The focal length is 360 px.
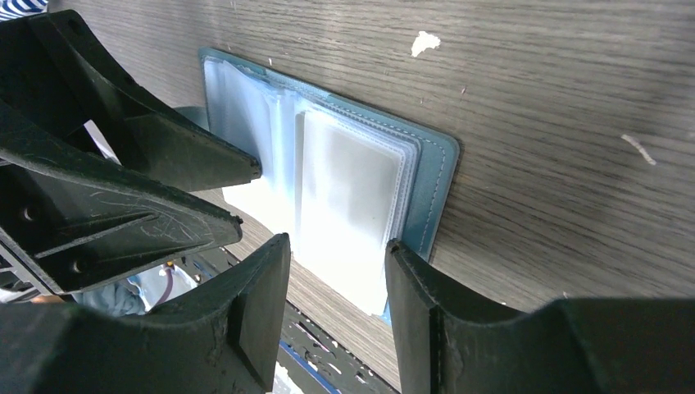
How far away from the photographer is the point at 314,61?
14.6cm

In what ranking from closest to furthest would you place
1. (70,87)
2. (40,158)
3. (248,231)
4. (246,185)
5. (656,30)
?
(656,30) → (40,158) → (70,87) → (246,185) → (248,231)

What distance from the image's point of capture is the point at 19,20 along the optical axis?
0.154m

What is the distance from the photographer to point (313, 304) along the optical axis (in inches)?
9.42

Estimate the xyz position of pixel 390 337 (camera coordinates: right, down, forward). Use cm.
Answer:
(2.6, 7.4, 19.2)

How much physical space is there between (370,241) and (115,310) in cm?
90.3

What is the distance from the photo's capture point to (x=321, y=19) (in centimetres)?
13.5

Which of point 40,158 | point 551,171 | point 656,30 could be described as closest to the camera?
point 656,30

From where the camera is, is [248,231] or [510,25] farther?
[248,231]

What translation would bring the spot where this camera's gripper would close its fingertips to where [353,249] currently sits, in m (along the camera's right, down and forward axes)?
(0.008, 0.005, 0.020)

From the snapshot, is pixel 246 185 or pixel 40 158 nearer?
pixel 40 158

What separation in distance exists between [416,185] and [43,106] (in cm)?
17.1

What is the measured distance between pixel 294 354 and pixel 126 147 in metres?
0.205

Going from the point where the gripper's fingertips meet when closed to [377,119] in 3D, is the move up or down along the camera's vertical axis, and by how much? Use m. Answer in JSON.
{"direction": "up", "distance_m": 0.049}

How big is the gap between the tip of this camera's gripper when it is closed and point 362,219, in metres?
0.017

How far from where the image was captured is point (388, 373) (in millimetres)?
208

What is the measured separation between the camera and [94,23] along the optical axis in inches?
12.08

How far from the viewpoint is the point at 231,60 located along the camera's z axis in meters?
0.183

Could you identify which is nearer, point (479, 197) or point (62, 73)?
point (479, 197)

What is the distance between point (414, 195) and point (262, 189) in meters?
0.106

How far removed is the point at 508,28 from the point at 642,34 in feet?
0.094

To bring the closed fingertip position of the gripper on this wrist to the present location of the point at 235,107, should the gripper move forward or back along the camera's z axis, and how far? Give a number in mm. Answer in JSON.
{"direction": "forward", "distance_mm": 44}

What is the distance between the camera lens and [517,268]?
0.395 ft

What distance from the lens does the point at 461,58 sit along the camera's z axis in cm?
10.5

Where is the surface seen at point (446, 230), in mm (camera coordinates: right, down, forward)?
(39, 11, 135)

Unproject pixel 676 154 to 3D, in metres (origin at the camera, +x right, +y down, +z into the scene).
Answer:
(0.076, -0.011, 0.080)

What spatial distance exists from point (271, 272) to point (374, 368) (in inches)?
5.56
